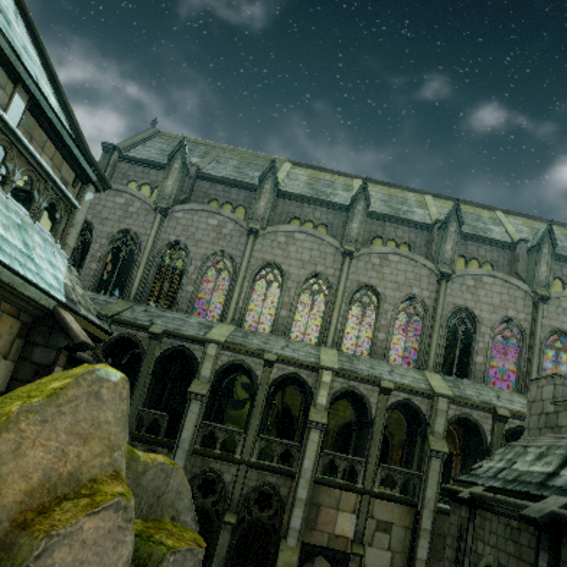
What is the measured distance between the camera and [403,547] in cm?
2051

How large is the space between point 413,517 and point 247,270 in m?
16.2

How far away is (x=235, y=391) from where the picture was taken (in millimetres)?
39430

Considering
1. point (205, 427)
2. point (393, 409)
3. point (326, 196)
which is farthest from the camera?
point (326, 196)

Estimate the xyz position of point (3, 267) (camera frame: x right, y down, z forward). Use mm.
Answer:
(-4175, -196, 7054)

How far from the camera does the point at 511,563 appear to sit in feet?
30.5

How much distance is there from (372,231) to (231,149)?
1519 centimetres

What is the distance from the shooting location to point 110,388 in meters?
6.79

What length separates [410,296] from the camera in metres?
28.1

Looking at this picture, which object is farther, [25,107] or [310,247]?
[310,247]

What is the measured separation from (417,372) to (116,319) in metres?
16.7

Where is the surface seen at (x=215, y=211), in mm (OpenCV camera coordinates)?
(-4218, -4350, 29710)

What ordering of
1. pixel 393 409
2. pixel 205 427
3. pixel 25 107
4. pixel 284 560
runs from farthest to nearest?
pixel 393 409 → pixel 205 427 → pixel 284 560 → pixel 25 107

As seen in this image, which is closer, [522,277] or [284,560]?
[284,560]

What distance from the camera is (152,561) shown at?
6.07 metres

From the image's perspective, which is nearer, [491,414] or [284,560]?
[284,560]

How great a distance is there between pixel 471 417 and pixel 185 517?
19.0m

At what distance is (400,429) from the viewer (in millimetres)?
40742

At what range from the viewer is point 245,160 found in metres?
39.1

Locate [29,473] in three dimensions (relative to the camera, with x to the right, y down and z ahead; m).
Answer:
(-3.02, 2.29, 5.35)

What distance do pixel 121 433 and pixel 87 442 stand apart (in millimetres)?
620

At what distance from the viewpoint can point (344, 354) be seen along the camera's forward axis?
85.7ft

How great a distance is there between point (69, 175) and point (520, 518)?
1530 centimetres
